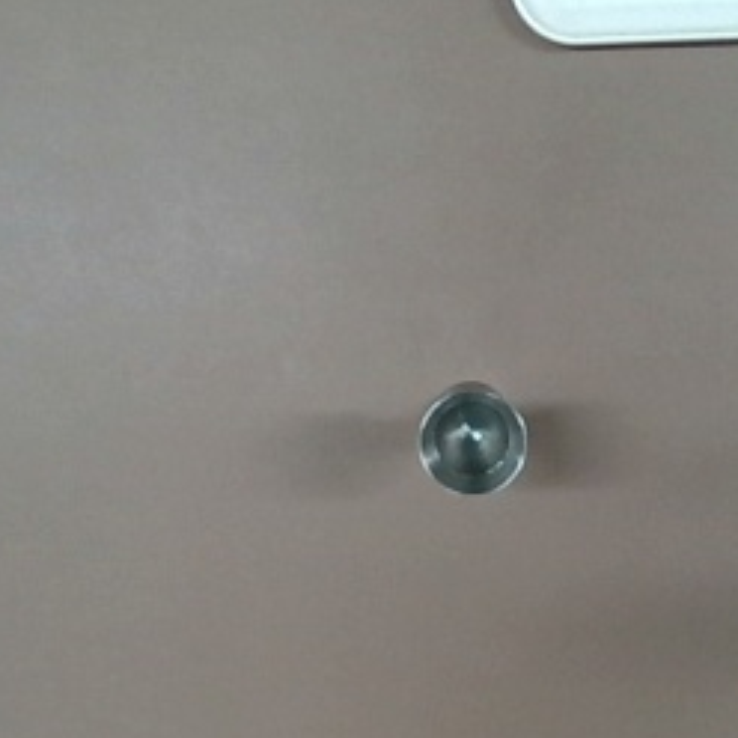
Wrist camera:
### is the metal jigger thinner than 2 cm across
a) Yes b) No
b

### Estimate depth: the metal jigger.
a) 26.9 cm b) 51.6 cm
b

